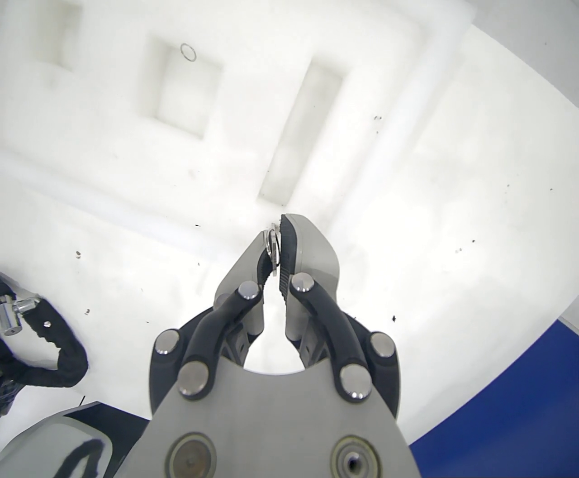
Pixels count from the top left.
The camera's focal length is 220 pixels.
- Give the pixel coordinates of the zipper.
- The camera can't see the zipper from here.
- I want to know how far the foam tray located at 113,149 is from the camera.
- 6.4 in.
